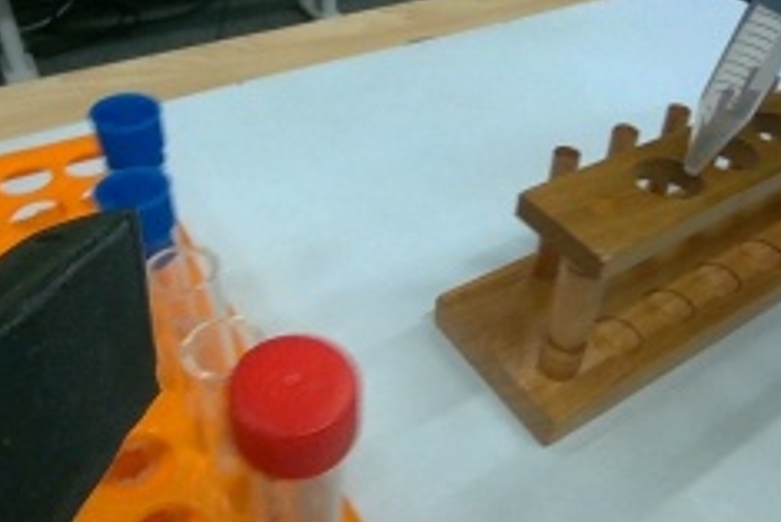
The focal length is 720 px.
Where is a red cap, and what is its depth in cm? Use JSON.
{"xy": [294, 387], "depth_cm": 10.9}
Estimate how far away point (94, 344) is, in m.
0.074
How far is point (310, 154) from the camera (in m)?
0.368
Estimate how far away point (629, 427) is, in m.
0.253
